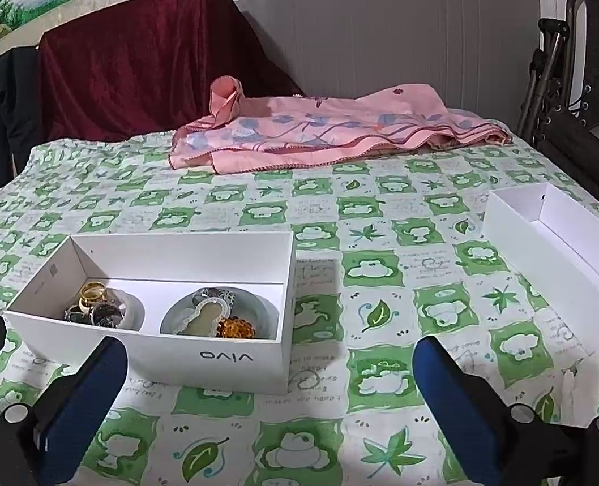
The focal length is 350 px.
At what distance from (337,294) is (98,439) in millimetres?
179

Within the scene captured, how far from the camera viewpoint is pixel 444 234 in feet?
0.954

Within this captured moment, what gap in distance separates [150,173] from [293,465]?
0.418 meters

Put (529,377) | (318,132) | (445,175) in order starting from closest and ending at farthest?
(529,377) < (445,175) < (318,132)

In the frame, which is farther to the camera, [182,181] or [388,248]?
[182,181]

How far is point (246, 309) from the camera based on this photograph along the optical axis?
0.699 ft

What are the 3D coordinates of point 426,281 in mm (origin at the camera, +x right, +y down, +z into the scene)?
(94, 28, 243)

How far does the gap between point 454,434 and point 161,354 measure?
0.142m

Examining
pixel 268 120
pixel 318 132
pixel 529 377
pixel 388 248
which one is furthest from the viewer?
pixel 268 120

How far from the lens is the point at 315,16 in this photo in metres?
0.662

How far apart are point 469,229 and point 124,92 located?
0.632m

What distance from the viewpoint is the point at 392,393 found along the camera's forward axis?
17.0cm

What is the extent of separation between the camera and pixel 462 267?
252 millimetres

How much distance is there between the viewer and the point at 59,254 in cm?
22.3

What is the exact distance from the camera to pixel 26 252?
29.8cm

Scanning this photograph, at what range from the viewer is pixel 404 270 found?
0.840 feet

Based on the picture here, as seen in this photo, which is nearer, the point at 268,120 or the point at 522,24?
the point at 268,120

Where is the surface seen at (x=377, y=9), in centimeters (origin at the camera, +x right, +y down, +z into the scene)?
(18.8, -52.0, 64.1)

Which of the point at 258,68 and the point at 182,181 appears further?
the point at 258,68

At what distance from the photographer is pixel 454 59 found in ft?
2.234

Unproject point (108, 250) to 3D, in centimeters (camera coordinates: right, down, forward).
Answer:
(-14.9, 0.6, 24.3)

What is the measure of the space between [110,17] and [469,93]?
0.808 meters

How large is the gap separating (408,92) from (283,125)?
348 mm
